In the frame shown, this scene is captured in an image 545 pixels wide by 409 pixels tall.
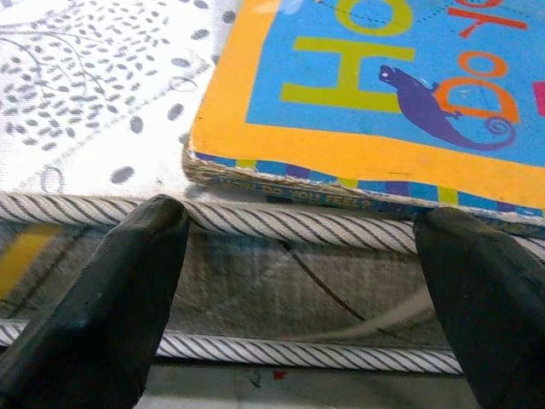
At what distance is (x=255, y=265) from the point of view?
0.111m

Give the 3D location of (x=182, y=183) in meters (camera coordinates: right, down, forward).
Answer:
(-0.029, -0.006, 0.115)

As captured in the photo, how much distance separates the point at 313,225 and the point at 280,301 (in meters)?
0.035

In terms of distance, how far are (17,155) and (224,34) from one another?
0.306 ft

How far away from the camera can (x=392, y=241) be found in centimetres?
10.1

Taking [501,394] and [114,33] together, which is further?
[114,33]

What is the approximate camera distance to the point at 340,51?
0.417 feet

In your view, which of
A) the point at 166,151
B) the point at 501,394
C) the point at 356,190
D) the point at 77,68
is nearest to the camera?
the point at 501,394

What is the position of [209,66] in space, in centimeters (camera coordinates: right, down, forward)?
(-2.5, -5.5, 14.0)

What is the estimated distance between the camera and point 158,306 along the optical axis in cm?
7.7

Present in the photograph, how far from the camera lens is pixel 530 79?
122 millimetres

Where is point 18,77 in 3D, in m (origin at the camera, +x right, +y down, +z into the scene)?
(-0.105, -0.052, 0.144)

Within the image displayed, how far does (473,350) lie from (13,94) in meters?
0.177

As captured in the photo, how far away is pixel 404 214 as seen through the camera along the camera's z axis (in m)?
0.102

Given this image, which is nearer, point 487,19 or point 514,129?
point 514,129

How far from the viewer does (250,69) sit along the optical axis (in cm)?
12.4

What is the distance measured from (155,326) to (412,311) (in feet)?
0.276

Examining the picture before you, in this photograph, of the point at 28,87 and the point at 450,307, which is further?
the point at 28,87

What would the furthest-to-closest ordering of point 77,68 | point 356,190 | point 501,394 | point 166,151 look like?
point 77,68 → point 166,151 → point 356,190 → point 501,394

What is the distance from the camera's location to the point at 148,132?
127 mm

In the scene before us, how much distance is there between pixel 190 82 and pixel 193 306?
87 millimetres

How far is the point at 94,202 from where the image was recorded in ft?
0.369

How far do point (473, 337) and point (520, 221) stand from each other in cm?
4.3
